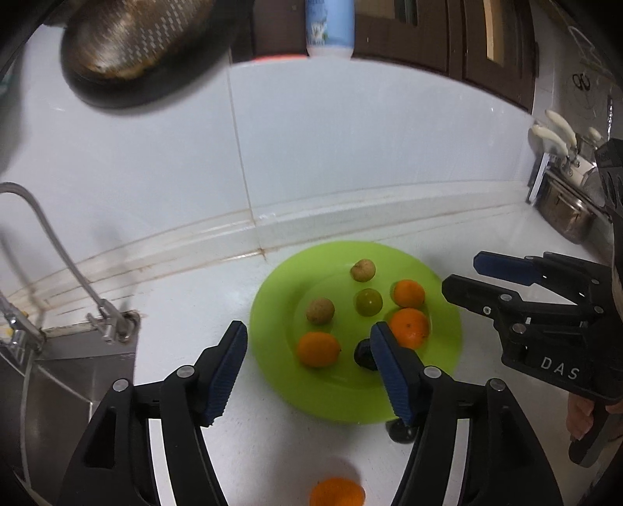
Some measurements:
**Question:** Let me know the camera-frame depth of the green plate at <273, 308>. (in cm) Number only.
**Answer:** 24.1

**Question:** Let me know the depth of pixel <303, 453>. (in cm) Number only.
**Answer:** 15.0

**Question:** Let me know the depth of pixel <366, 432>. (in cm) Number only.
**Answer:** 16.0

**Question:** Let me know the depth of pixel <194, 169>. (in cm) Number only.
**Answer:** 24.1

